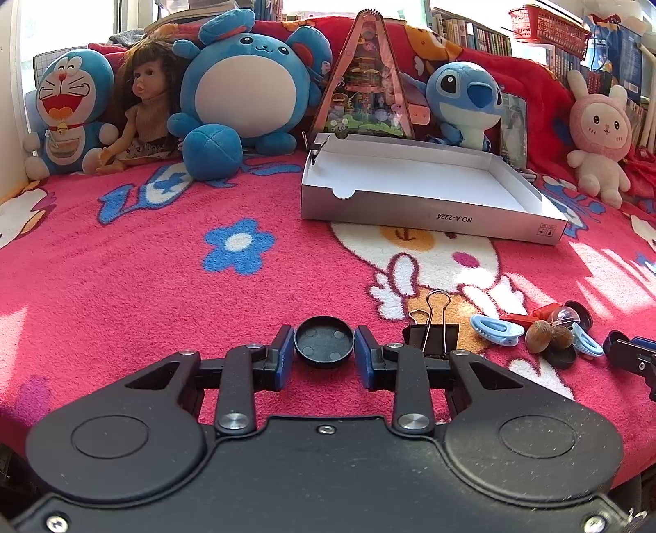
Order the surface at (x=347, y=358) and the surface at (x=322, y=174) by distance to the camera: which is closest? Return JSON. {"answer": "surface at (x=347, y=358)"}
closer one? the surface at (x=331, y=412) / the surface at (x=388, y=41)
Return JSON. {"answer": "surface at (x=331, y=412)"}
dist the surface at (x=438, y=393) to the surface at (x=347, y=358) in centimeters? Return JSON. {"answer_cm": 5.5}
